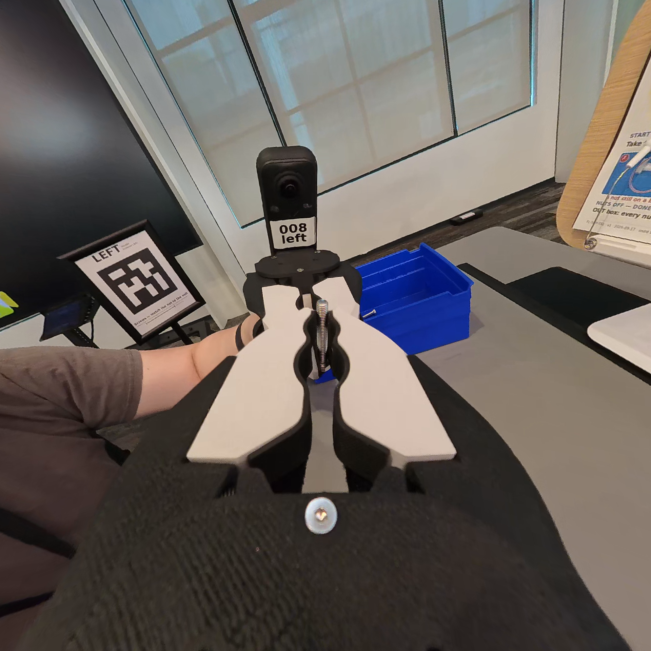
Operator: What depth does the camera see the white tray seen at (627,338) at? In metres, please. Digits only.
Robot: 0.336
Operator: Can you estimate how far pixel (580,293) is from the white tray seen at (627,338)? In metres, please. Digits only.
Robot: 0.117
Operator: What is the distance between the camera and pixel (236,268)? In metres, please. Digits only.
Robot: 2.722
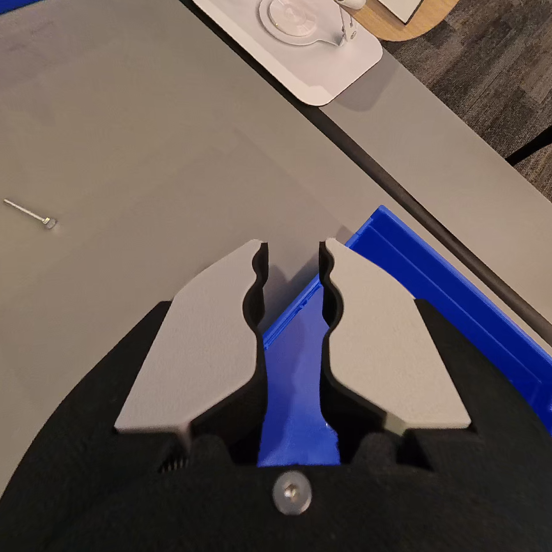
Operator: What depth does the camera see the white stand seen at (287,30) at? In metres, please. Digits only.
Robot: 0.398
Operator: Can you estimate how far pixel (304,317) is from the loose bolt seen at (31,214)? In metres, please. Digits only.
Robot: 0.263
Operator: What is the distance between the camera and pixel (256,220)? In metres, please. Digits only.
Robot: 0.346
